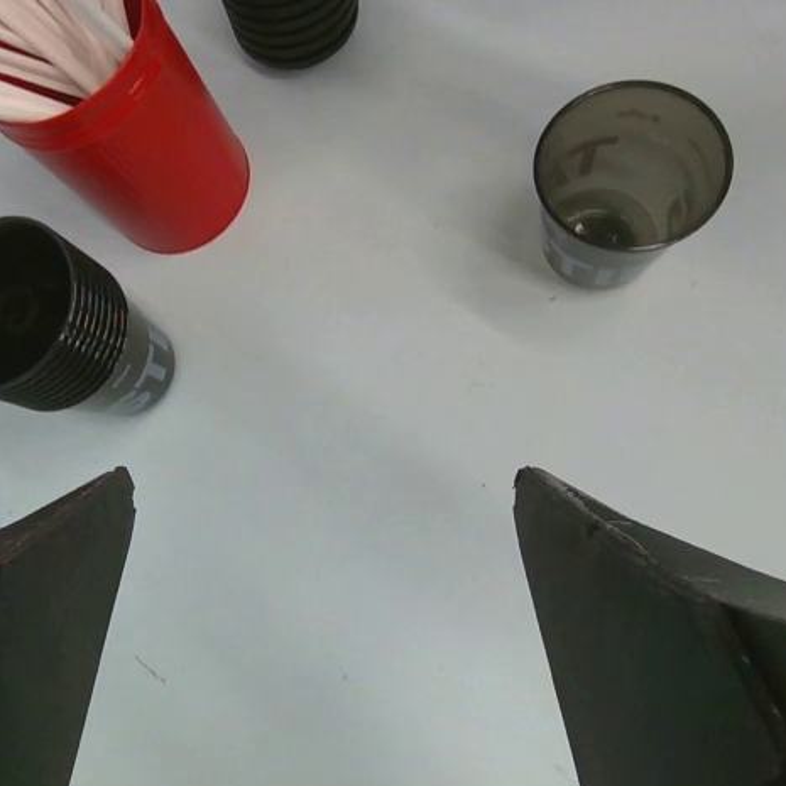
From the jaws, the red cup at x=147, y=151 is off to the left as seen in the photo.
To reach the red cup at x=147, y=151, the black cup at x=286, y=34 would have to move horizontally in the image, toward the left.
